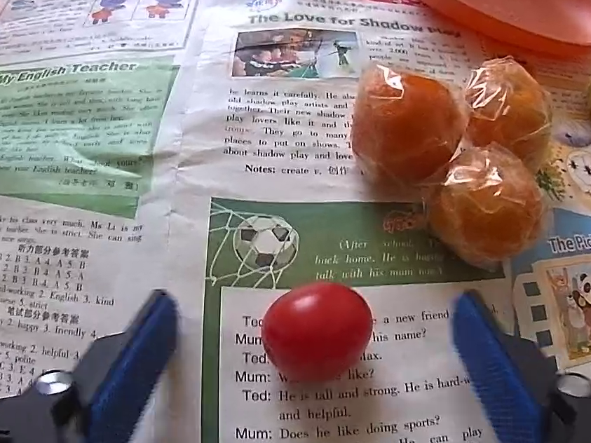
[INFO] camera-to-cherry tomato at pixel (314,329) distance: 103 millimeters.
[INFO] object width the cherry tomato at pixel (314,329): 29 millimeters.
[INFO] the newspaper at pixel (73,135) depth estimate: 160 millimeters.
[INFO] the newspaper at pixel (73,135) to the cherry tomato at pixel (314,329) straight line: 129 millimeters.
